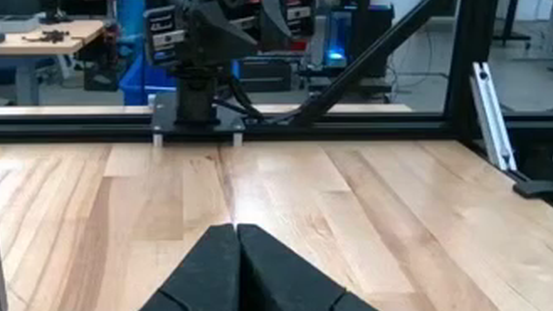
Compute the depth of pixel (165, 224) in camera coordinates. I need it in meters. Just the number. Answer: 0.515
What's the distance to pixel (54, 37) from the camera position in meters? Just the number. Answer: 1.992
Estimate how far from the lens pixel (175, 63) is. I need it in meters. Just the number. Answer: 0.558
